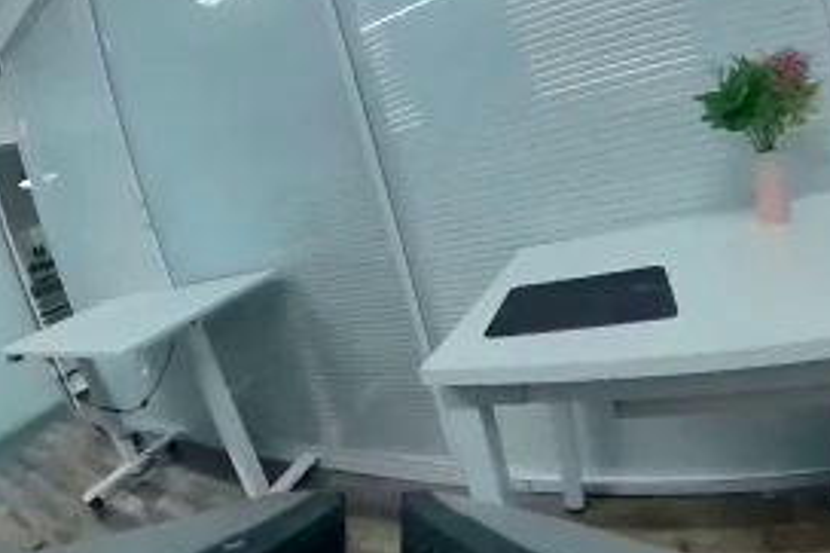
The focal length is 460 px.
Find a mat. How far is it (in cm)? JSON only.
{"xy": [584, 303], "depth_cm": 65.5}
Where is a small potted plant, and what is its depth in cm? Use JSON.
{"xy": [761, 117], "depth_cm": 62.0}
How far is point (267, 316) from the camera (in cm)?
164.4
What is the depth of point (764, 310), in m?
0.453
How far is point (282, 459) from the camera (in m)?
1.865
